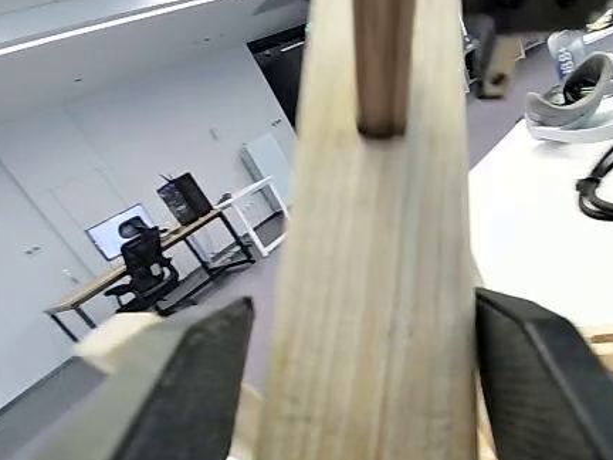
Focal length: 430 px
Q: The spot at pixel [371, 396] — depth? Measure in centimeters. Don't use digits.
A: Eight centimetres
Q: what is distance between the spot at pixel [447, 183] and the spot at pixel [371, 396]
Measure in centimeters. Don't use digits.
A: Five centimetres
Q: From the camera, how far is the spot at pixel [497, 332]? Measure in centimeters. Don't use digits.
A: Eight centimetres
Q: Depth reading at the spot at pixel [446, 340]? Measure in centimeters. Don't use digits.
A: Eight centimetres
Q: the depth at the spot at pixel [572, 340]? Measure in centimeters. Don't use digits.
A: Six centimetres
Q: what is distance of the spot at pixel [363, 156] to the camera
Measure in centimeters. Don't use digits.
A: Ten centimetres
